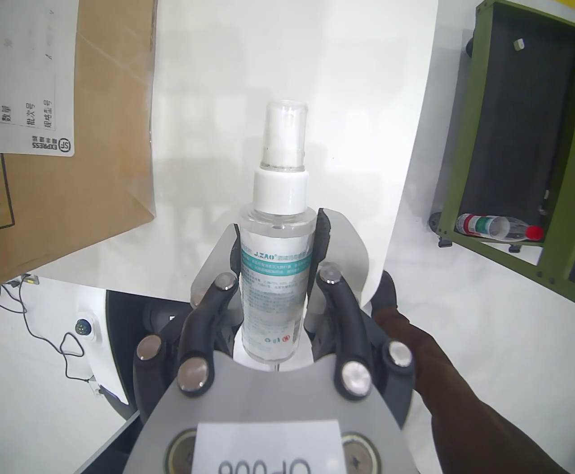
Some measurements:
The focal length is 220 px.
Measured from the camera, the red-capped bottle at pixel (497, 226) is 0.531 meters away.
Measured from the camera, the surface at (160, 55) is 0.180 meters away.
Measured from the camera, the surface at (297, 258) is 0.104 meters away.
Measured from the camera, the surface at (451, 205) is 0.622 meters away.
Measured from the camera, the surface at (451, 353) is 0.928 meters away.
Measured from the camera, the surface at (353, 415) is 0.051 meters away.
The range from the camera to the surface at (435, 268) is 0.820 meters.
